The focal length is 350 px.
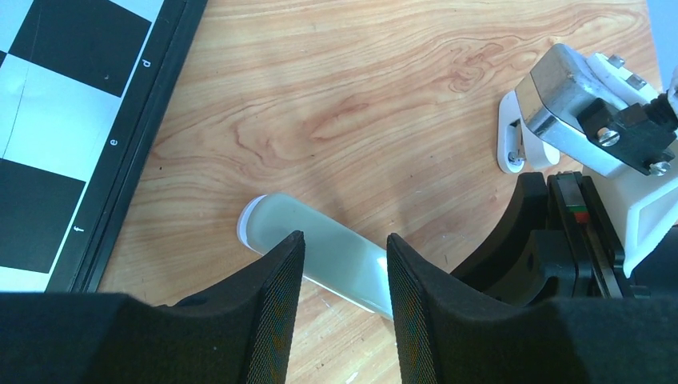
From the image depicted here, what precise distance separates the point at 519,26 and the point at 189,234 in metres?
0.328

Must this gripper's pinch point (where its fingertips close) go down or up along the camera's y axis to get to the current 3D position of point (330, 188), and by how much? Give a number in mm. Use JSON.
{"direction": "up", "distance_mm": 23}

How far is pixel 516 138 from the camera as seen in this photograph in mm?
286

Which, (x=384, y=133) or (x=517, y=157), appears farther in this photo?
(x=517, y=157)

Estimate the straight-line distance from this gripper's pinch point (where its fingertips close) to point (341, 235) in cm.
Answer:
1.3

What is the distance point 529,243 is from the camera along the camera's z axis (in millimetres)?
141

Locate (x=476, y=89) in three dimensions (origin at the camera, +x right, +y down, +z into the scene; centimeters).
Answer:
(10.7, -8.7, 28.0)

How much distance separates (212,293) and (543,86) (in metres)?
0.126

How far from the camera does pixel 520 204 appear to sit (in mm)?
165

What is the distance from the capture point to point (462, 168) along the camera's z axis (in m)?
0.268

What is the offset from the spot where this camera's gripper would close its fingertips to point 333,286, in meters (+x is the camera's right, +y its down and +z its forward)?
(-0.005, 0.023, 0.009)

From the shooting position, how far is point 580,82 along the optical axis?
0.350 feet

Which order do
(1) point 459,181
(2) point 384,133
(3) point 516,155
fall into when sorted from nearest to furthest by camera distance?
(2) point 384,133 → (1) point 459,181 → (3) point 516,155

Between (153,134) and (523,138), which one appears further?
(523,138)

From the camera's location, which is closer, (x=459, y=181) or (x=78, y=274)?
(x=78, y=274)

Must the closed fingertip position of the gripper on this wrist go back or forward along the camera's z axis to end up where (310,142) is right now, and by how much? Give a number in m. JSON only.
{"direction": "forward", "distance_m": 0.053}

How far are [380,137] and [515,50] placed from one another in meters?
0.179

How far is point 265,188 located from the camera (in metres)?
0.188

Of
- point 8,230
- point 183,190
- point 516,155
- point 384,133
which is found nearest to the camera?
point 8,230

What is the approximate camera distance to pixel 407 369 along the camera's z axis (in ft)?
0.308

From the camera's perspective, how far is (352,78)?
219 mm

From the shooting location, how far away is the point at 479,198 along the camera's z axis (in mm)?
277

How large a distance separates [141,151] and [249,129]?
58mm

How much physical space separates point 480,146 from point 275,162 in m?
0.175

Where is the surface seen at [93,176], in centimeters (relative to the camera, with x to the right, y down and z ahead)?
(-9.7, -0.7, 13.2)

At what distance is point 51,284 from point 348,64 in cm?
18.5

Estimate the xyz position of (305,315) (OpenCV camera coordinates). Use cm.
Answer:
(-2.3, 6.8, 19.7)
